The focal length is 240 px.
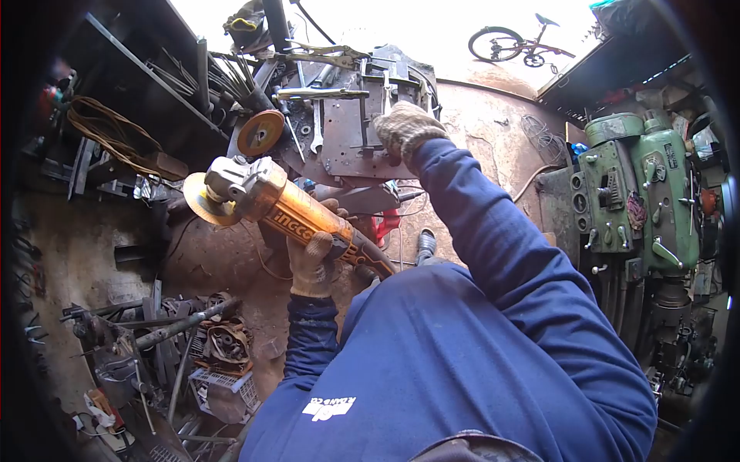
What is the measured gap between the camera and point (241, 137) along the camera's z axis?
0.379m

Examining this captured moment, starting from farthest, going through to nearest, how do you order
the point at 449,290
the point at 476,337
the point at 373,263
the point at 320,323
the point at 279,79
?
the point at 279,79 → the point at 373,263 → the point at 320,323 → the point at 449,290 → the point at 476,337

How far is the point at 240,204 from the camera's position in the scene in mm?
248

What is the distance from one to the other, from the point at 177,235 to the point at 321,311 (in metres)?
1.672

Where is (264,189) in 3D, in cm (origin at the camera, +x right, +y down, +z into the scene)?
(-12.6, -5.5, 24.5)

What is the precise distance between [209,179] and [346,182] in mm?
327

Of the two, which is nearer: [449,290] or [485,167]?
[449,290]

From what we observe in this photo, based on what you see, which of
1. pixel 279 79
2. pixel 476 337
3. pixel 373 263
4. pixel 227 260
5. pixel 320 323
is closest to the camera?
pixel 476 337

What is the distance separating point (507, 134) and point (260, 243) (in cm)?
185.2

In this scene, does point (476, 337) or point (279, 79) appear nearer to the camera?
point (476, 337)

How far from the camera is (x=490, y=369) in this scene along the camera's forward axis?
170 millimetres

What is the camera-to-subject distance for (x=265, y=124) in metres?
0.397

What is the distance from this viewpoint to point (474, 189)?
0.802 feet

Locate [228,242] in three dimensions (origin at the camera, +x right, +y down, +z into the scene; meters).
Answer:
(-0.944, 0.025, 1.315)

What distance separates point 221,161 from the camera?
9.31 inches

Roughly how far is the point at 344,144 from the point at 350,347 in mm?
424

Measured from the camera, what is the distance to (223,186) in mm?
231

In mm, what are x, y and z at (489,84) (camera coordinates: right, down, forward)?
(916, -1234, 1444)

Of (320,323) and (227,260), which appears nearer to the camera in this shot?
(320,323)

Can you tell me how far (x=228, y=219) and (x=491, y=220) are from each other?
1.026 ft

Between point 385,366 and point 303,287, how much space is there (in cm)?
17.9

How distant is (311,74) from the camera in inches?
21.33

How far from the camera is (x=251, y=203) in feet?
0.817
